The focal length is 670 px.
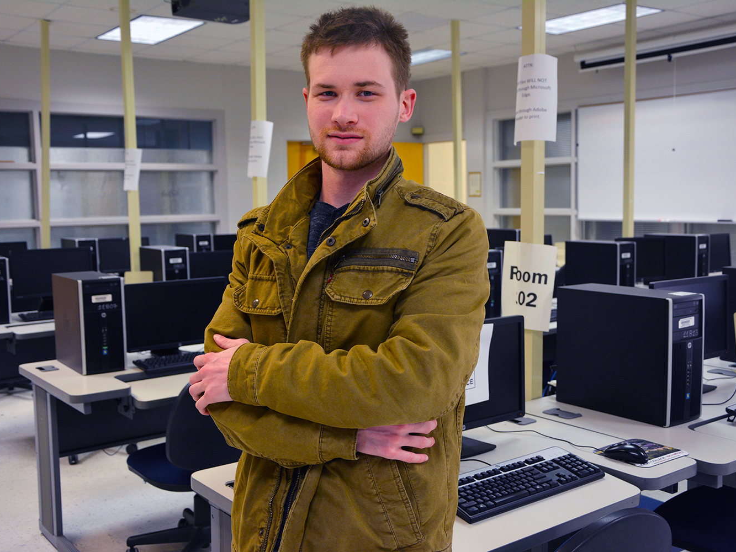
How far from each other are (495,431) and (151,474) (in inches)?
55.2

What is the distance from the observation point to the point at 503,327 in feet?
7.16

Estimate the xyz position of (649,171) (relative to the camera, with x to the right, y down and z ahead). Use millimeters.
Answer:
(3205, -1187, 7595)

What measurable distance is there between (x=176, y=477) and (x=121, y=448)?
5.64ft

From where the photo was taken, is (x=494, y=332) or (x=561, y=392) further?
(x=561, y=392)

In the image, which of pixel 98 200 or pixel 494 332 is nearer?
pixel 494 332

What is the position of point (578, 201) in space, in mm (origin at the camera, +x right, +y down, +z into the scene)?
(2660, -939, 8425)

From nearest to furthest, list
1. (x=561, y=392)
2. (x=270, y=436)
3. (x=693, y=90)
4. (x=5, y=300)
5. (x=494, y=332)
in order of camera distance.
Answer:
(x=270, y=436)
(x=494, y=332)
(x=561, y=392)
(x=5, y=300)
(x=693, y=90)

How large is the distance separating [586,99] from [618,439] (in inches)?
269

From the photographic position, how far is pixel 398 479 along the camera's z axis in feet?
3.55

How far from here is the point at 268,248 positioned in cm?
121

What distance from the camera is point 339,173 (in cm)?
123

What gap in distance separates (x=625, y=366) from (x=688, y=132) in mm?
5828

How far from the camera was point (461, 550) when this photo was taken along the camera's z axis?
1.47 metres

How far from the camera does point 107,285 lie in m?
3.04

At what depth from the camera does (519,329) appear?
7.28 feet

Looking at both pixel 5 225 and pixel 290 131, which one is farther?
pixel 290 131

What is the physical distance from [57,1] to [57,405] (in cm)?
404

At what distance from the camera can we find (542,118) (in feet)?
7.94

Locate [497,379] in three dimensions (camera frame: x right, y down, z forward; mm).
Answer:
(428, 341, 2197)

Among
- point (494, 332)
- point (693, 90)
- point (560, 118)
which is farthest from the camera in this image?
point (560, 118)

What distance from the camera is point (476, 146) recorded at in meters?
9.43

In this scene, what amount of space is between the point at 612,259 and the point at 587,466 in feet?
9.84
